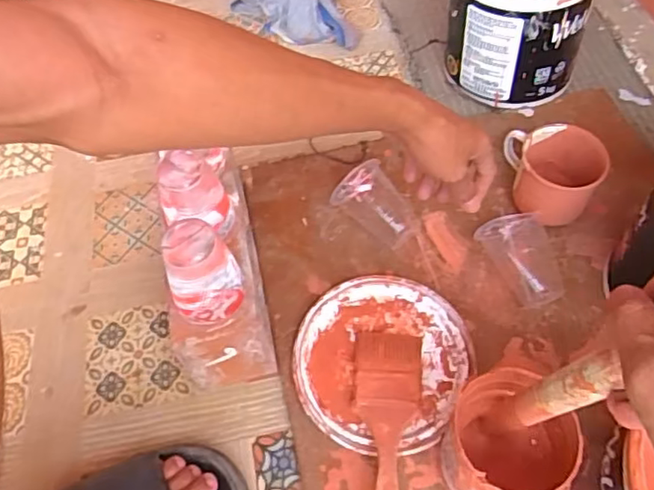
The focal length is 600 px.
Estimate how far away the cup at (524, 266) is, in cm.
63.2
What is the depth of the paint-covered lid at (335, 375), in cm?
60.1
